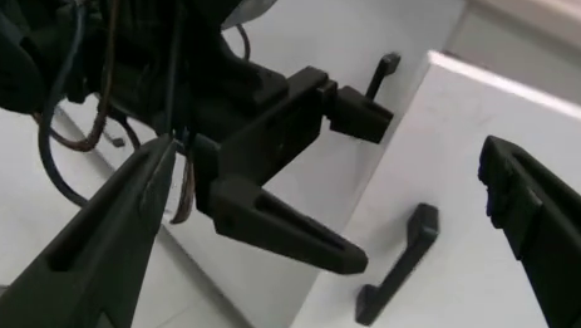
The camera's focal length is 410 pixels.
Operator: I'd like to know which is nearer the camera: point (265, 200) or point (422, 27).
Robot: point (265, 200)
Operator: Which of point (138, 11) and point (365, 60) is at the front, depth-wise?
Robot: point (138, 11)
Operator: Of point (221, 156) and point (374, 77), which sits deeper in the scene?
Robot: point (374, 77)
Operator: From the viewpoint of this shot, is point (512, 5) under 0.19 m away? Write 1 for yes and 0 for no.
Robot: 0
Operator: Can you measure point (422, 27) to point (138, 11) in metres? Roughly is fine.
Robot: about 0.27 m
